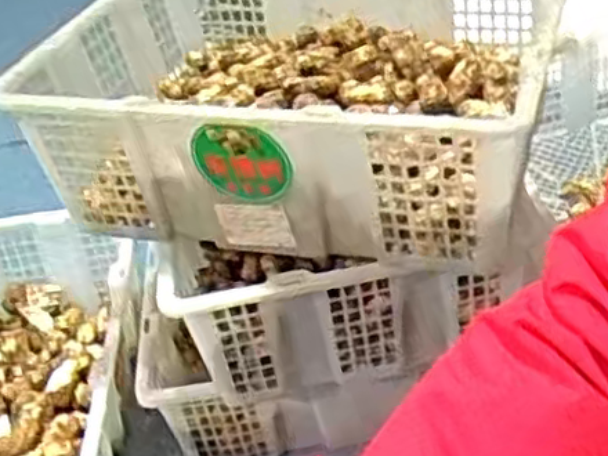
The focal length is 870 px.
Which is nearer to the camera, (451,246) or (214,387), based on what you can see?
(451,246)

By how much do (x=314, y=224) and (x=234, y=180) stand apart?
0.078 m

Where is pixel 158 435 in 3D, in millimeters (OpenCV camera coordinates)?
(-170, 243, 1043)

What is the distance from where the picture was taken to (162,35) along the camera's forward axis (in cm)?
98.0

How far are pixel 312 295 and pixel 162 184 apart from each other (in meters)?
0.165

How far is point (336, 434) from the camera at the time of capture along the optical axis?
995mm

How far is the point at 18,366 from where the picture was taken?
109.4 centimetres

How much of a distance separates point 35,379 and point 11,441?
0.092 meters

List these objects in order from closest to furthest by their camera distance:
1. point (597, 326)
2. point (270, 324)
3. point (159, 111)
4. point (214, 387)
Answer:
point (597, 326), point (159, 111), point (270, 324), point (214, 387)

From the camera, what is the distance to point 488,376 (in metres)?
0.384

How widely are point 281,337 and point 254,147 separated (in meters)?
0.197

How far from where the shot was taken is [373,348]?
0.832 metres

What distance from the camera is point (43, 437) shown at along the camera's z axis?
3.297 feet

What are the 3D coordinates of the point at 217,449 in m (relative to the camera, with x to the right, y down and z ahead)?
(-0.094, 0.242, 0.970)

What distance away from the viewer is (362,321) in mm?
806

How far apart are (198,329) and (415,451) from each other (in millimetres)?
446

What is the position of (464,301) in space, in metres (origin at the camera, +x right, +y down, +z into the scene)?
(0.148, 0.068, 0.797)

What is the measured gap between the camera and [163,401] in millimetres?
894

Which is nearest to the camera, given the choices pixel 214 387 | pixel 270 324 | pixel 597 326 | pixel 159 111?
pixel 597 326

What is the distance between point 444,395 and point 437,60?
0.497 metres

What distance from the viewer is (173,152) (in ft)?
2.456

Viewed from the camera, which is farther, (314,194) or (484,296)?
(484,296)

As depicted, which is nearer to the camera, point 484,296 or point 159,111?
point 159,111
